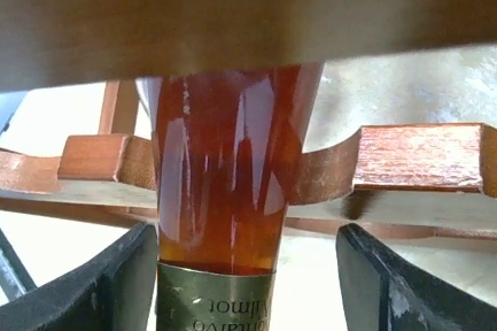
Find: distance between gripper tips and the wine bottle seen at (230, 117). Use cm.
4.6 centimetres
